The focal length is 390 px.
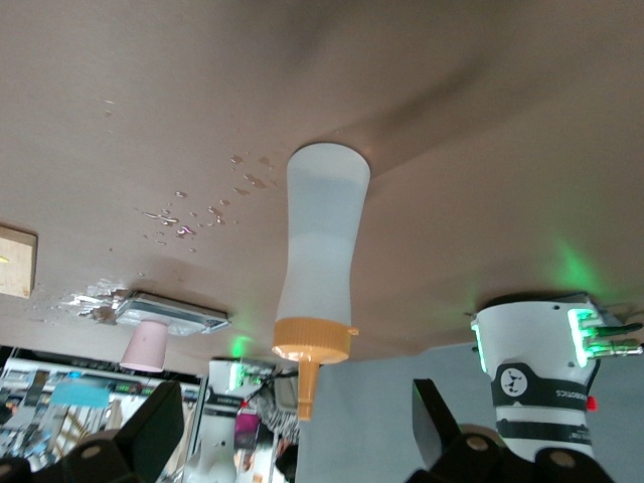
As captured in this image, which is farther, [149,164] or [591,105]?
[149,164]

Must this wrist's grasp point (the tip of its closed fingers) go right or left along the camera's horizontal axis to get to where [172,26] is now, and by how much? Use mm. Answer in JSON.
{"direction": "left", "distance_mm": 79}

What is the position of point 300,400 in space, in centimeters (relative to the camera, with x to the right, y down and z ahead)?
(-1.6, 10.2, 25.2)

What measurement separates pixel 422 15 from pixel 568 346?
0.50 m

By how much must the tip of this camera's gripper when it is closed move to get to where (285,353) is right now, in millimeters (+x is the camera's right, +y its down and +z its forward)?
(-15, 12, 89)

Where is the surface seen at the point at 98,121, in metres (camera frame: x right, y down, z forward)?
(-0.180, -0.097, 0.307)

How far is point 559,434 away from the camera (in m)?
0.49

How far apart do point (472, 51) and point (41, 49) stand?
272 millimetres

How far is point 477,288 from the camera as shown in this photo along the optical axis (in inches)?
22.01

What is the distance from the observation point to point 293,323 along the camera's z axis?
24.6cm

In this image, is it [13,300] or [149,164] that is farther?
[13,300]

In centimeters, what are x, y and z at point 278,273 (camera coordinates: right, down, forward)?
(-6.8, 4.4, 57.2)

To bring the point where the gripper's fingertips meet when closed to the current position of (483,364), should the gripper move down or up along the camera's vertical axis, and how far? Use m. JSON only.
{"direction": "down", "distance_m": 0.132}

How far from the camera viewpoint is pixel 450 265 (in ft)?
1.62

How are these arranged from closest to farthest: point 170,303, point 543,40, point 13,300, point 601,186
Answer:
point 543,40 < point 601,186 < point 170,303 < point 13,300

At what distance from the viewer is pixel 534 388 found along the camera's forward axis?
0.51m

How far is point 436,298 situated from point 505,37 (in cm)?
45.4

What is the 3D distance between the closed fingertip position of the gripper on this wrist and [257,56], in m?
0.20

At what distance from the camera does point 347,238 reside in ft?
0.94

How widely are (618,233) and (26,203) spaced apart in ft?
2.12

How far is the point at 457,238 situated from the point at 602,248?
0.515 ft

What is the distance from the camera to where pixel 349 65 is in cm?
24.2

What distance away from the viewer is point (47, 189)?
41.1cm

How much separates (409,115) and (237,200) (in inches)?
7.80

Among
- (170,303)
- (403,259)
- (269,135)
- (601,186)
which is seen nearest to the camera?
(269,135)

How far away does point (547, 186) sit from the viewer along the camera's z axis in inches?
13.14

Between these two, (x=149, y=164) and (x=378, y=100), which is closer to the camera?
(x=378, y=100)
